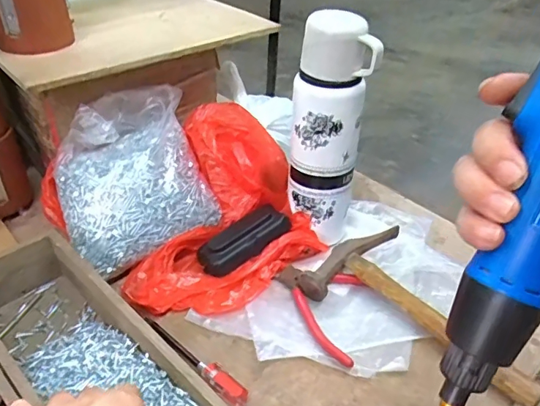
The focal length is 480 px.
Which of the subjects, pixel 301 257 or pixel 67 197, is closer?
pixel 67 197

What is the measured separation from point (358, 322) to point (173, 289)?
0.197 meters

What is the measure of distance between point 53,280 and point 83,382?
0.481ft

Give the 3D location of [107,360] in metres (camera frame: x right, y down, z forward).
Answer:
(-0.134, 0.129, 0.398)

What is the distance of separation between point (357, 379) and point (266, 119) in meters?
0.386

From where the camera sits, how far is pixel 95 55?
19.96 inches

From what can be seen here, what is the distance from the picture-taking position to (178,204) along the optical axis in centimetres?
52.9

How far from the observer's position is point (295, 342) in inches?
18.39

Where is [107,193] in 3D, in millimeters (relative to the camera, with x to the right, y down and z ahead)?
(-169, -10, 501)

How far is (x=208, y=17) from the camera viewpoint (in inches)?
24.24

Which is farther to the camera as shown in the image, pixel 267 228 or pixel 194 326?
pixel 267 228

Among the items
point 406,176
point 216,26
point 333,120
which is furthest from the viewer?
point 406,176

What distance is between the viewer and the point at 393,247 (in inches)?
22.55

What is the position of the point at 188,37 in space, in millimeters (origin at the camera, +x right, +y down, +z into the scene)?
(-94, -190, 555)

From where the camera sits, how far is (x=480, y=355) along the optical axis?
0.724 feet

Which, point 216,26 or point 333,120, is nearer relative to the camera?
point 333,120

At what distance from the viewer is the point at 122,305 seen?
0.407m

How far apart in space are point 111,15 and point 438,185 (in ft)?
6.121

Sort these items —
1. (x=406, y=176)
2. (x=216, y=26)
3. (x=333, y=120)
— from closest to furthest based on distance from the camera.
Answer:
1. (x=333, y=120)
2. (x=216, y=26)
3. (x=406, y=176)

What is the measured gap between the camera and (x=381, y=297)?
1.667 feet

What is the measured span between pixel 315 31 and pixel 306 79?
0.050 meters

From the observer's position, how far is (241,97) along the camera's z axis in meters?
0.676

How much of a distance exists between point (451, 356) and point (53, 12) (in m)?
0.493
